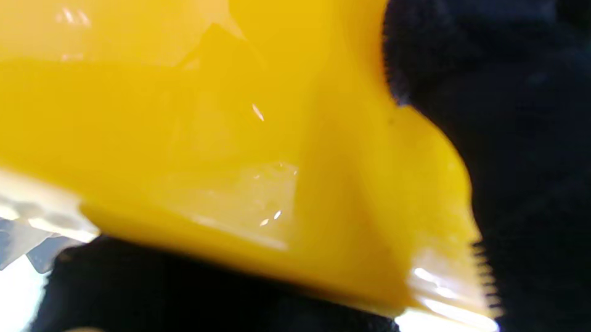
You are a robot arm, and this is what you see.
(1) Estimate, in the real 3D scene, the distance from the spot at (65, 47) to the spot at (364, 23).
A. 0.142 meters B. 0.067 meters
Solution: B
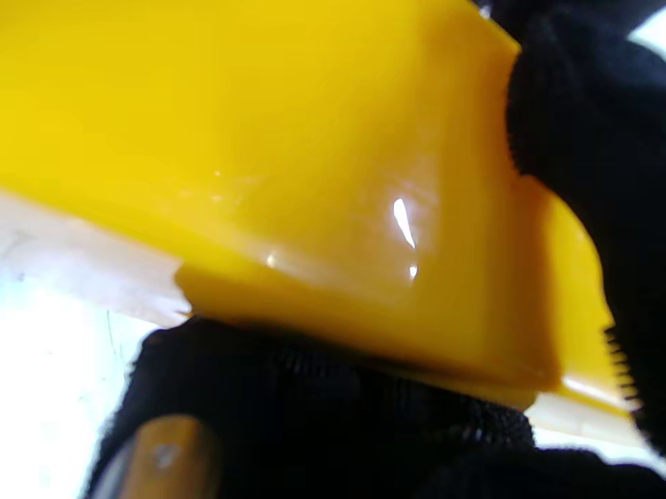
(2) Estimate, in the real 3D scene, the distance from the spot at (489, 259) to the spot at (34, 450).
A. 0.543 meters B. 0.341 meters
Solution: B
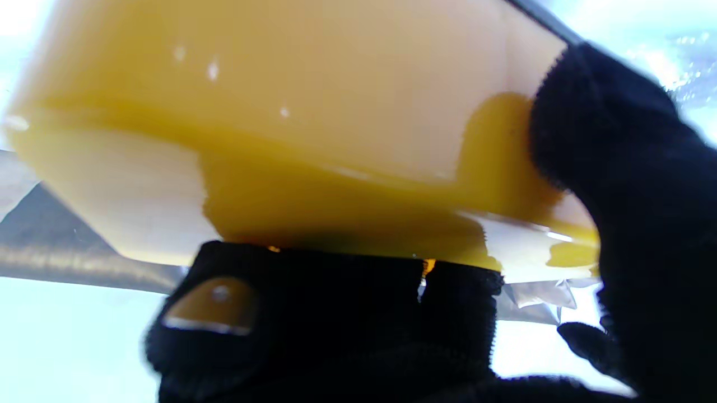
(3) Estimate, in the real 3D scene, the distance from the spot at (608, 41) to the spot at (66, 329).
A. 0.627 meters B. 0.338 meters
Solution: A
